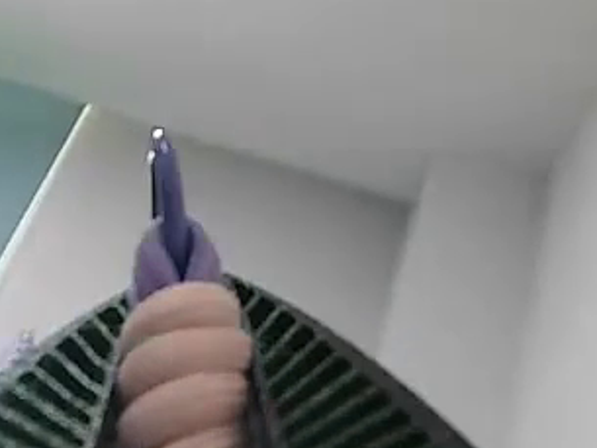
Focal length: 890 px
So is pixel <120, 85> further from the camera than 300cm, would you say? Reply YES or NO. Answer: NO
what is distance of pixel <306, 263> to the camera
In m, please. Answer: 2.18m
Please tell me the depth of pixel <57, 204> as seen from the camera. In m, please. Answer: 2.24m
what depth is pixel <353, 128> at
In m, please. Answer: 2.06m
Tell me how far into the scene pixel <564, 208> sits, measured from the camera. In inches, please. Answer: 75in
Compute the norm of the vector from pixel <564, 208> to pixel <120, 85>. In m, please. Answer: 1.10m
